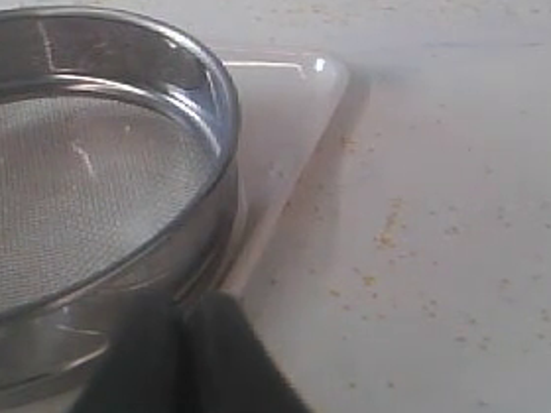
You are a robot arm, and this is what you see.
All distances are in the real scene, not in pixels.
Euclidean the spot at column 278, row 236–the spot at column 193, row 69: 8.1 centimetres
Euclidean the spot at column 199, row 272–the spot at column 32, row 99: 16.2 centimetres
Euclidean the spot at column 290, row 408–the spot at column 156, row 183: 33.3 centimetres
